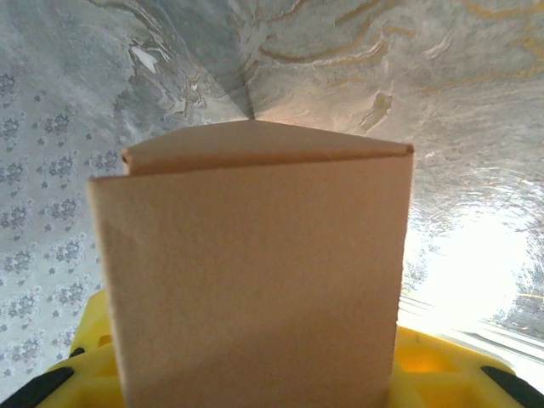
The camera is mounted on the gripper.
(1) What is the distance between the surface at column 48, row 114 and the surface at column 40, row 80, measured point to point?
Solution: Approximately 189 mm.
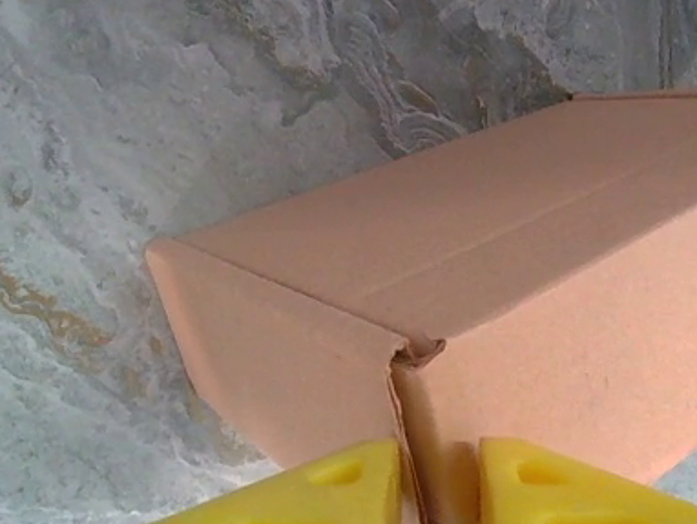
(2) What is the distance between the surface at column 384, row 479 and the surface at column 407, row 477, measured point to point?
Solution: Approximately 16 mm.
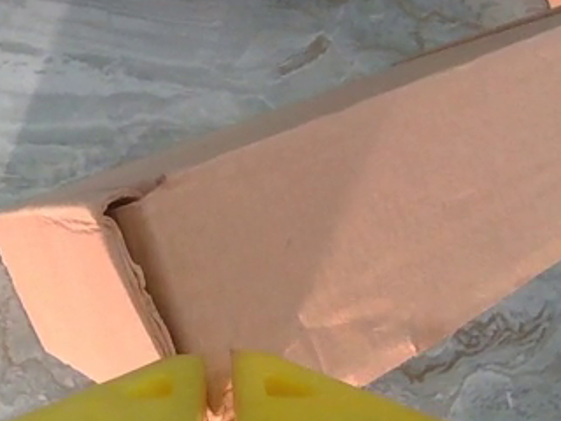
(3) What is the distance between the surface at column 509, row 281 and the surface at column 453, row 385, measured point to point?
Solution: Approximately 140 mm.
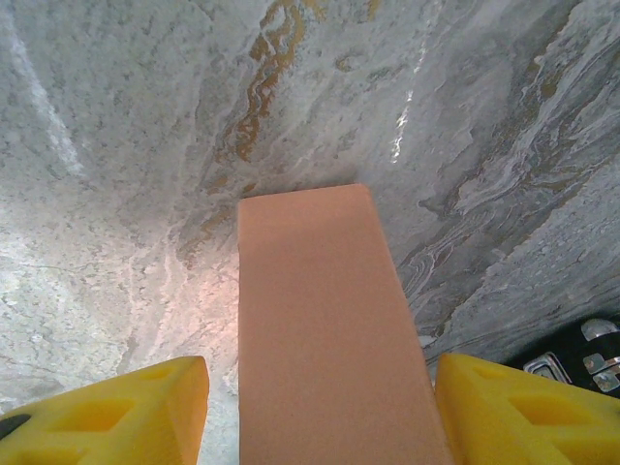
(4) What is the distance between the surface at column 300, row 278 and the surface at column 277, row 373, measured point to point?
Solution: Approximately 24 mm.
